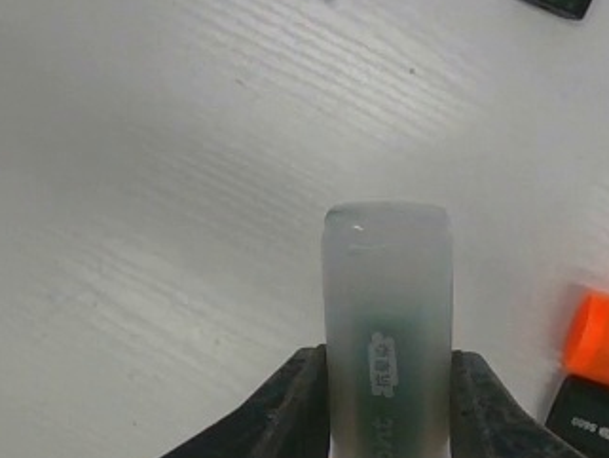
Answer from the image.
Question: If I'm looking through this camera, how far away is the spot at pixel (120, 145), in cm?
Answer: 24.3 cm

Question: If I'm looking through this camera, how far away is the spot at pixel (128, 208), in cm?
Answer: 24.4 cm

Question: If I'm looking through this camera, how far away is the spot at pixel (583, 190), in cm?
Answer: 22.1 cm

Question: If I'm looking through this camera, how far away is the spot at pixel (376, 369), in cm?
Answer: 13.9 cm

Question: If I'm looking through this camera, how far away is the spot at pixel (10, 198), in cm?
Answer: 24.9 cm

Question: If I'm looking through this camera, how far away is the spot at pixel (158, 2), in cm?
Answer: 23.7 cm

